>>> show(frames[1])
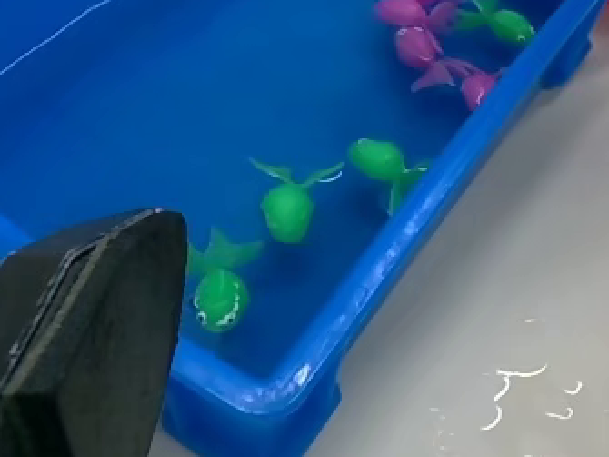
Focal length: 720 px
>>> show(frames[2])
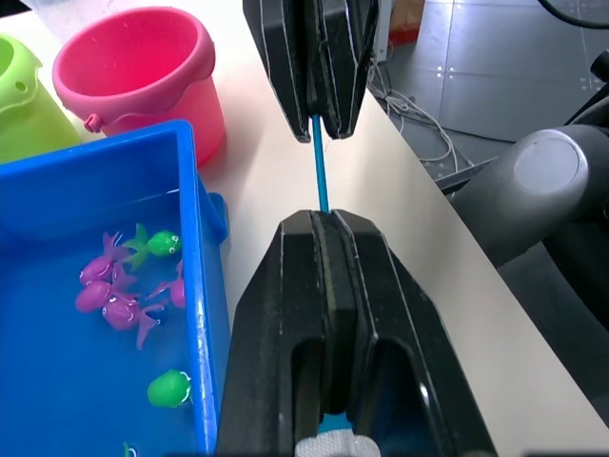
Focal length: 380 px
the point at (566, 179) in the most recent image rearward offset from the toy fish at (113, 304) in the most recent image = 9.0 cm
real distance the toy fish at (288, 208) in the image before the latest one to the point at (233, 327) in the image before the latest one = 4.7 cm
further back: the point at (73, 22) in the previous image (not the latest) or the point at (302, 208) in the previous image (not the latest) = the point at (73, 22) in the previous image (not the latest)
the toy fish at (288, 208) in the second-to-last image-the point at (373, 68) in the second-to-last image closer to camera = the toy fish at (288, 208) in the second-to-last image
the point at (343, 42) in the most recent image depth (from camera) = 9.8 cm
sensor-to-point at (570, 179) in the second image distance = 32.1 cm
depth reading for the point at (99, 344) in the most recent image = 22.5 cm
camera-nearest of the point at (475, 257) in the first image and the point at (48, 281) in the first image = the point at (48, 281) in the first image
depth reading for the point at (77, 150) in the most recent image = 23.9 cm
